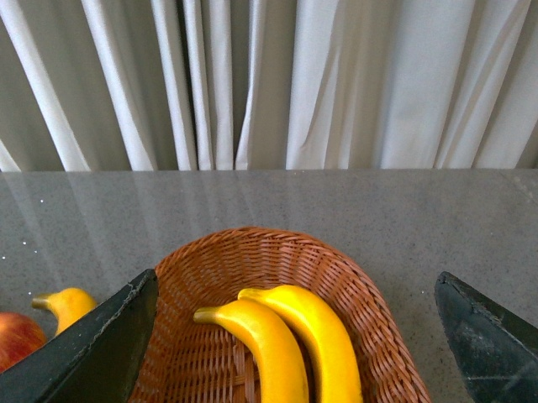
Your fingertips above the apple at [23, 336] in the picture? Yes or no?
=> yes
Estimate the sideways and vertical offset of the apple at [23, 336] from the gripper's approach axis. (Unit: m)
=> left by 0.221 m / down by 0.172 m
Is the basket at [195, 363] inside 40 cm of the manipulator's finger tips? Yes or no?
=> yes
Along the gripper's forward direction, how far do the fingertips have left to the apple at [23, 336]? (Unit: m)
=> 0.115 m
